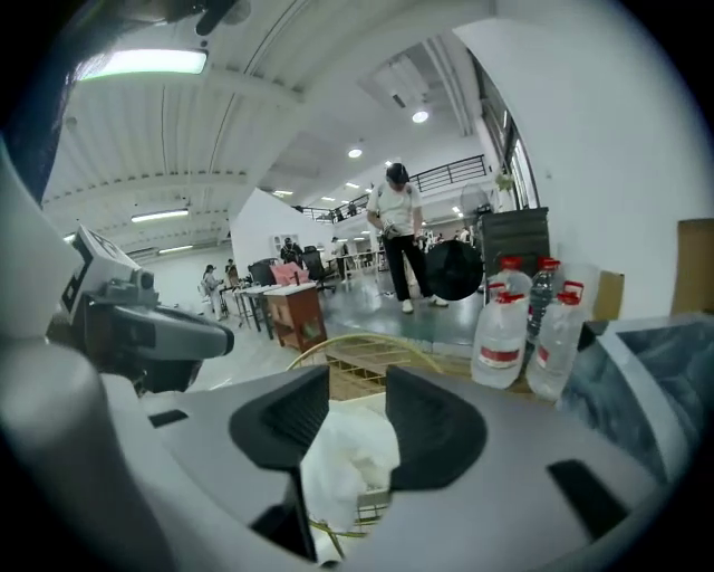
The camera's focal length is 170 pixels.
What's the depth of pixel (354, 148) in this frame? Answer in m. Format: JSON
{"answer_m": 5.417}
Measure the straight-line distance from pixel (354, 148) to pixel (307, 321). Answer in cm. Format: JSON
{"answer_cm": 666.6}
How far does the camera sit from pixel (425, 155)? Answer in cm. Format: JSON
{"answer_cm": 501.8}
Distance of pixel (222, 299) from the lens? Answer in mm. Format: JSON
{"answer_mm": 4257}
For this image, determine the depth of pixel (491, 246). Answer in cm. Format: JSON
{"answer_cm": 98.4}
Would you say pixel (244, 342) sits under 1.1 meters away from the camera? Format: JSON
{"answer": false}
